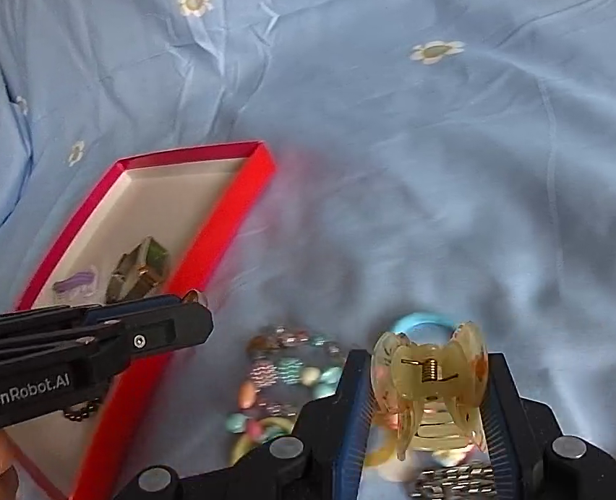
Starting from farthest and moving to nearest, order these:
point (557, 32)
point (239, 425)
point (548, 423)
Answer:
point (557, 32) > point (239, 425) > point (548, 423)

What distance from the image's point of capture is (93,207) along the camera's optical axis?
1.385ft

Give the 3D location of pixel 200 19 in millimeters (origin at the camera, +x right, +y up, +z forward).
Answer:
(-147, 276, 486)

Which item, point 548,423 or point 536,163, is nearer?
point 548,423

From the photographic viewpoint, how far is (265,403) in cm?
20.4

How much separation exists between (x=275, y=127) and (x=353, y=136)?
0.307 ft

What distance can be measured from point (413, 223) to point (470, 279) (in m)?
0.051

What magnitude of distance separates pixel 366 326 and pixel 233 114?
30.6cm

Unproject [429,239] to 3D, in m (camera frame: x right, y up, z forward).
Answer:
(0.062, 0.005, 0.220)

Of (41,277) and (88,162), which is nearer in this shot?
(41,277)

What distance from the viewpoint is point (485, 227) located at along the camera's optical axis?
20.6 centimetres

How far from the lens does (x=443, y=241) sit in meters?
0.215

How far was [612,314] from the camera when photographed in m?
0.145

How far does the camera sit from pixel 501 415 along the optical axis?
0.085 metres

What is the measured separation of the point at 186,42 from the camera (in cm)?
50.7

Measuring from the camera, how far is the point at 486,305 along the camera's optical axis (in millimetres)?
181

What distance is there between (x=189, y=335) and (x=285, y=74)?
32.7cm

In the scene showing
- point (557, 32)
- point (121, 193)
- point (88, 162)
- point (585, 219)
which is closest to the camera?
point (585, 219)

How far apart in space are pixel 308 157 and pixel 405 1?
208mm

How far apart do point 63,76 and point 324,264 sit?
0.680m

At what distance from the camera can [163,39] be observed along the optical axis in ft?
1.710

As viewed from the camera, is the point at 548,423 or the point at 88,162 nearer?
the point at 548,423

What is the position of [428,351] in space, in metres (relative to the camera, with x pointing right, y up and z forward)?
(0.032, -0.027, 0.114)
